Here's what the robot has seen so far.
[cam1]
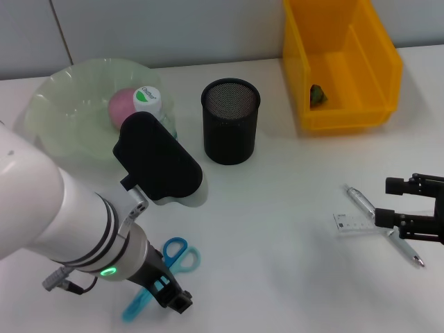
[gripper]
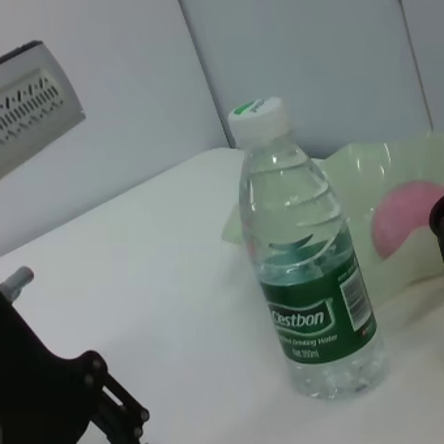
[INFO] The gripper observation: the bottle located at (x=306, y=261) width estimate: 58 millimeters.
